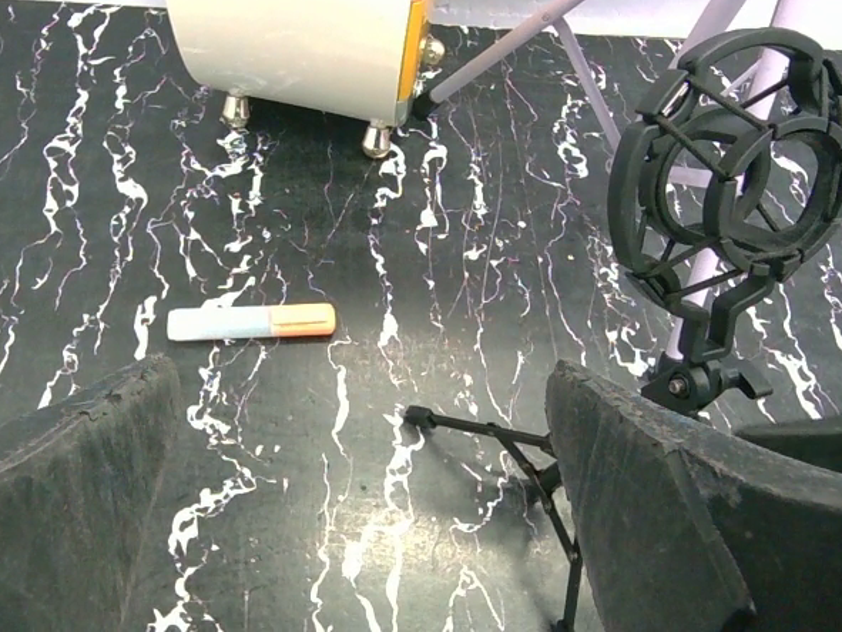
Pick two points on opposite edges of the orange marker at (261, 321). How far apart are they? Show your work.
Physical size ≈ 11.8 cm
Edge pixels: (167, 325), (335, 319)
Size in pixels = √((335 − 167)² + (325 − 319)²) = 168 px
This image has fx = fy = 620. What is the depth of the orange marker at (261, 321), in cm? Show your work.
Depth = focal length × physical size ÷ size in pixels = 620 × 11.8 ÷ 168 = 43.5 cm
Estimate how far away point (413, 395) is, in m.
0.436
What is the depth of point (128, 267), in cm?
46.4
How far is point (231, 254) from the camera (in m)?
0.478
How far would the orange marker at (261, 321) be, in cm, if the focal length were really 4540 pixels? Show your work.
Depth = focal length × physical size ÷ size in pixels = 4540 × 11.8 ÷ 168 = 318.9 cm
